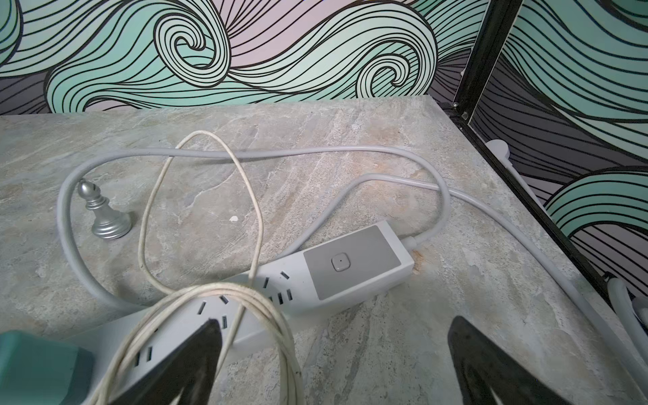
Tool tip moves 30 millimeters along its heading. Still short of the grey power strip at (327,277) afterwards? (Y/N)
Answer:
Y
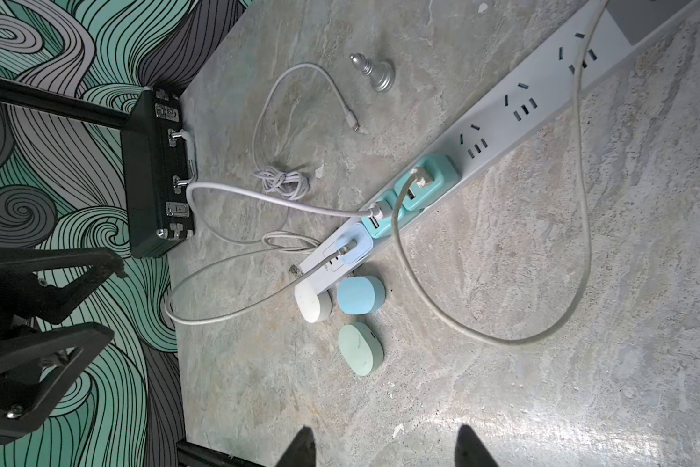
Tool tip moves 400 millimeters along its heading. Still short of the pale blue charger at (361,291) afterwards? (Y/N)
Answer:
N
